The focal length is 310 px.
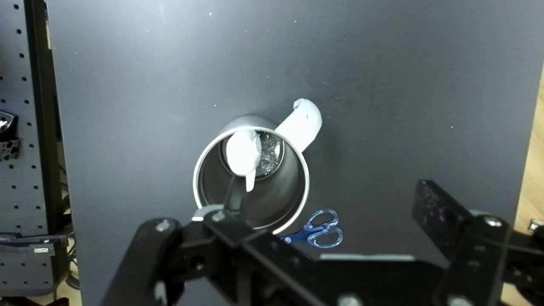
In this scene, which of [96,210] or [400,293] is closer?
[400,293]

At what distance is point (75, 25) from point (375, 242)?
535 millimetres

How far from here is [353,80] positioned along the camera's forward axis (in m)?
0.448

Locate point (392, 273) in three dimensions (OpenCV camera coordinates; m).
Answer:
(0.035, 0.034, 0.091)

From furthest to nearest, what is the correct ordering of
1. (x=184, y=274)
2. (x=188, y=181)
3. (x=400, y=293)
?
(x=188, y=181) → (x=184, y=274) → (x=400, y=293)

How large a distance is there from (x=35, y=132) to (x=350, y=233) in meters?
0.483

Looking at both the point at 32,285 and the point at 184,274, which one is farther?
the point at 32,285

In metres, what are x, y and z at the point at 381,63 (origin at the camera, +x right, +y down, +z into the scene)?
(0.154, -0.130, 0.446)

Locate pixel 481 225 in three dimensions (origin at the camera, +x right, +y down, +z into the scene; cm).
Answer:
(7.6, 2.6, 11.3)

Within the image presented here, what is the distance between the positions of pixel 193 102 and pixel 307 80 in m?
0.165

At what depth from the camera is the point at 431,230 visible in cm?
14.4

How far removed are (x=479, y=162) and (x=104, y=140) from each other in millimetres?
564

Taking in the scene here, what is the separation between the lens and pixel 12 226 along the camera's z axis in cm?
45.4

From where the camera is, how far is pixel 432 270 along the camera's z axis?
92 mm

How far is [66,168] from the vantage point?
18.77 inches

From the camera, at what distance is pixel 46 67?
431 millimetres

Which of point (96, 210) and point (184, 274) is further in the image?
point (96, 210)

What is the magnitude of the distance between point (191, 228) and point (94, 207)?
42.0 cm

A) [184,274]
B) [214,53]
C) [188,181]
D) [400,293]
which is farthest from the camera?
[188,181]

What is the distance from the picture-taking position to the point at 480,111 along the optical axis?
1.542 feet

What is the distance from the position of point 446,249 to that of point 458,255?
0.049m

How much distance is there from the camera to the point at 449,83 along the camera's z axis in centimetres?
45.8

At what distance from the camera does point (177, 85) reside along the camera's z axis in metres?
0.433
